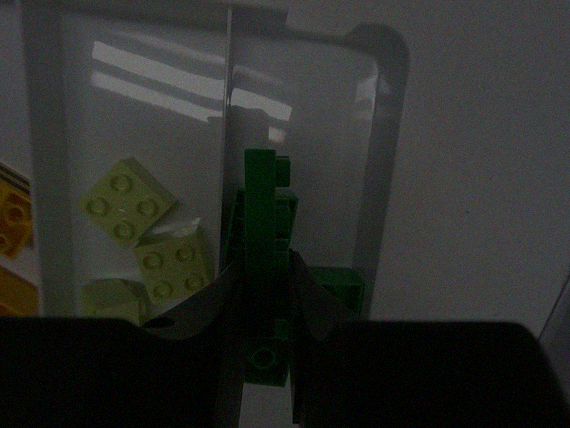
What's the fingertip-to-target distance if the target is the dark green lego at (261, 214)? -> 1.4 inches
